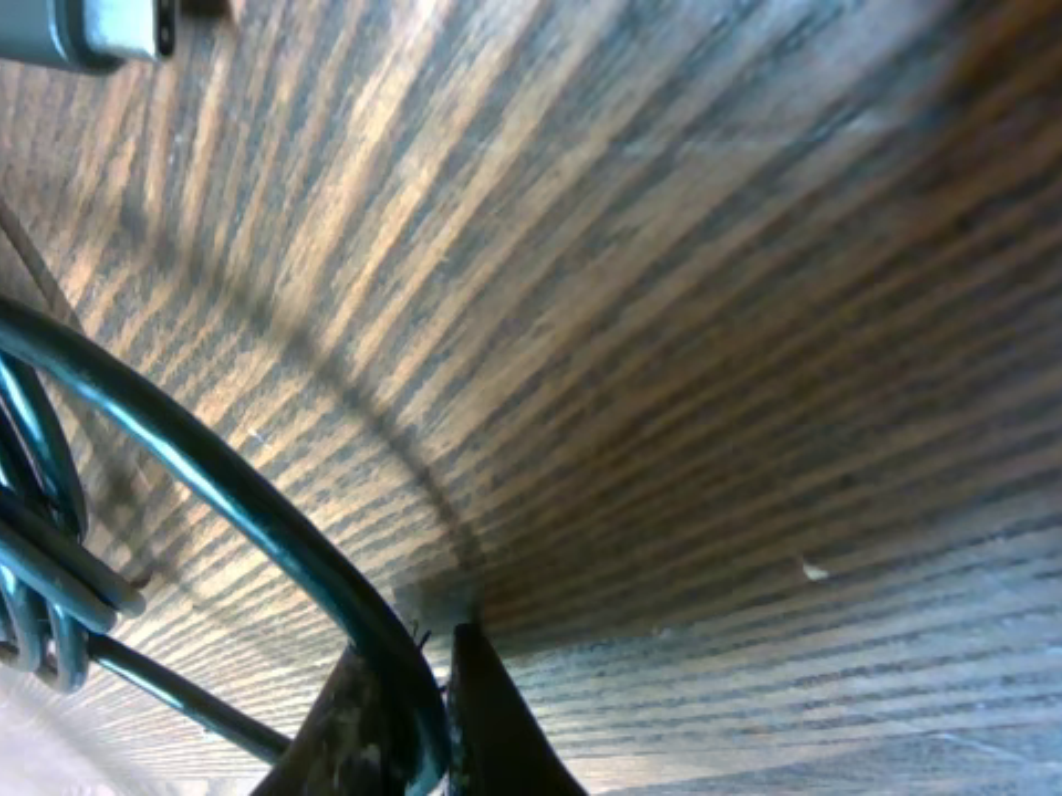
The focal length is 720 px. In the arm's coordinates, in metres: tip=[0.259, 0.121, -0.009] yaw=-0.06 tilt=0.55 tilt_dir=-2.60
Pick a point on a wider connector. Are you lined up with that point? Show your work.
Wider connector: pixel (74, 34)
Spot straight below the gripper: (452, 637)
Gap right in the picture ≈ -0.028 m
Gap up in the picture ≈ 0.073 m
Picture right, in the arm's axes = (cos(yaw), sin(yaw)) = (cos(-0.06), sin(-0.06)) = (0.998, -0.060)
Picture up, in the arm's axes = (-sin(yaw), cos(yaw)) = (0.060, 0.998)
Move = gap right × picture right + gap up × picture up = -0.028 × (0.998, -0.060) + 0.073 × (0.060, 0.998) = (-0.024, 0.075) m
Goal = tip + move = (0.259, 0.121) + (-0.024, 0.075) = (0.235, 0.196) m
Distance to move = √((-0.024)² + 0.075²) = 0.079 m
Lined up (within 0.02 m)? 0.079 ≥ 0.02, so no
